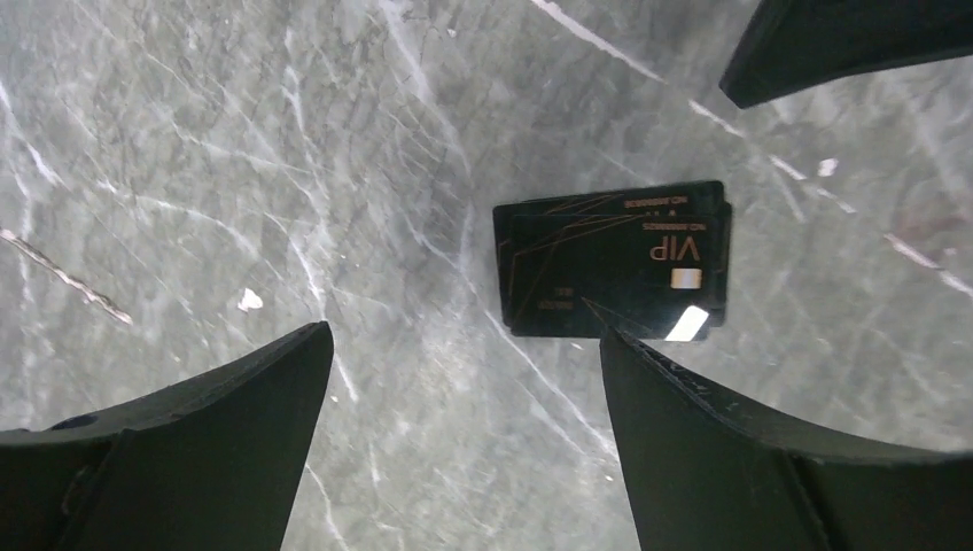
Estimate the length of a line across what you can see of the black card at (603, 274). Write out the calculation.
Real span: about 8.8 cm
Edge pixels: (509, 274), (717, 276)
Span in the image = sqrt((717 - 509)^2 + (276 - 274)^2) = 208 px
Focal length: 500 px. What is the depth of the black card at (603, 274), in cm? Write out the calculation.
Depth = focal length * real span / span in the image = 500 * 8.8 / 208 = 21.2 cm
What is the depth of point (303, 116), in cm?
21.7
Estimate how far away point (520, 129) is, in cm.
20.9
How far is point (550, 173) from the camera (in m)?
0.211
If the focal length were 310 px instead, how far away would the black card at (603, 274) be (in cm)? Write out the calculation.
Depth = focal length * real span / span in the image = 310 * 8.8 / 208 = 13.1 cm
